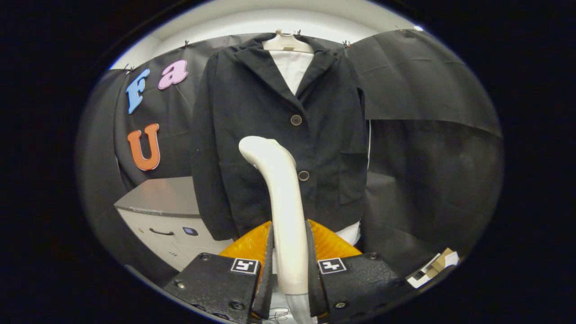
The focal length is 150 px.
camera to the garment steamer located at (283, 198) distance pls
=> 126 mm
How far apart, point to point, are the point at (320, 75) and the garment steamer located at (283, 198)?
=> 302 mm
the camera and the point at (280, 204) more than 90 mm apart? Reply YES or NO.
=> YES
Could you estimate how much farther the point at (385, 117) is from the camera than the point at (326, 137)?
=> 311 mm
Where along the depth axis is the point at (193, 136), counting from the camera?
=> 226 mm
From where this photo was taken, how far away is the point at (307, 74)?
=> 255 mm
